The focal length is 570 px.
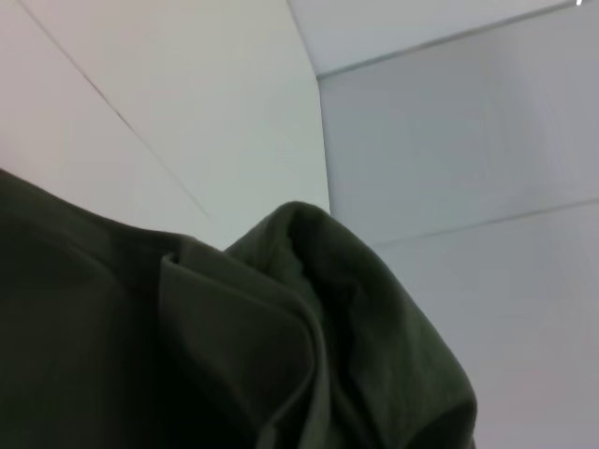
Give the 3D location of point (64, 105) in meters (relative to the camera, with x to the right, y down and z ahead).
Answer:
(-0.121, -0.065, 0.304)

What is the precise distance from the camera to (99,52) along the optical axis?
13.81 inches

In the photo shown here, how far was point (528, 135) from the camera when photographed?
86.8 cm

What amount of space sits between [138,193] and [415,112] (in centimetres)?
69.4

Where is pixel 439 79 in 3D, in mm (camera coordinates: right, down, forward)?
(246, -250, 967)

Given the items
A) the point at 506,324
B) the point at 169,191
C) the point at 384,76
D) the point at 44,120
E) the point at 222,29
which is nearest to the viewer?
the point at 44,120

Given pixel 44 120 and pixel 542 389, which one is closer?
pixel 44 120

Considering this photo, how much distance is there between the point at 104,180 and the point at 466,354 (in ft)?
1.919

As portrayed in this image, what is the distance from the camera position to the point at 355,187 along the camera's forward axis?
937mm

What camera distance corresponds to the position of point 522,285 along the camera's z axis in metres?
0.774

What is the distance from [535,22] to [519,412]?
631 millimetres

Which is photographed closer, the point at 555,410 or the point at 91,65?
the point at 91,65

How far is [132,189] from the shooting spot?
349 millimetres

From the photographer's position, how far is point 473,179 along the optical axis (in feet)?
2.848

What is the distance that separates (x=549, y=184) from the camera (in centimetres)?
82.2

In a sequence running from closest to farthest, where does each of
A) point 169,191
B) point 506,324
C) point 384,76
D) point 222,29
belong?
point 169,191 < point 222,29 < point 506,324 < point 384,76

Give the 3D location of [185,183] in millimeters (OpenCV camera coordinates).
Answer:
(-80, -33, 423)

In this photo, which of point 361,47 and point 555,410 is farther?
point 361,47

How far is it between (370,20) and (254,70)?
15.19 inches

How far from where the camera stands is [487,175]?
33.97 inches

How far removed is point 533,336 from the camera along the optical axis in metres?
0.742

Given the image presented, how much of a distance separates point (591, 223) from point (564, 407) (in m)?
0.251

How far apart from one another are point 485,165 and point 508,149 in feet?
0.136
